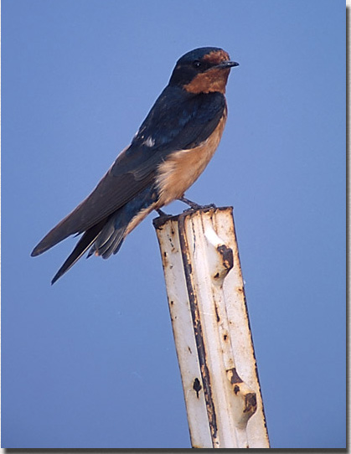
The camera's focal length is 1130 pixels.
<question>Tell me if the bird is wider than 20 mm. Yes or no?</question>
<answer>yes</answer>
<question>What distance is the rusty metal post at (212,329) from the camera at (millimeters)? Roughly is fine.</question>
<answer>approx. 567 mm</answer>
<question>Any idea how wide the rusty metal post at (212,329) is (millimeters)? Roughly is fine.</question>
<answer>approx. 38 mm</answer>
